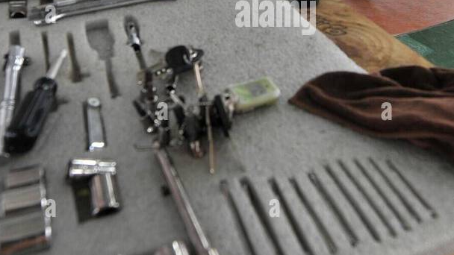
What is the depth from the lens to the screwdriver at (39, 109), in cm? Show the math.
Edges: (67, 49), (9, 155)
Physical size across the view ≈ 22.9 cm
Apparent size = √((67 − 9)² + (155 − 49)²) = 121 px
Focal length ≈ 520 px
Depth = focal length × physical size / apparent size = 520 × 22.9 / 121 = 98.4 cm
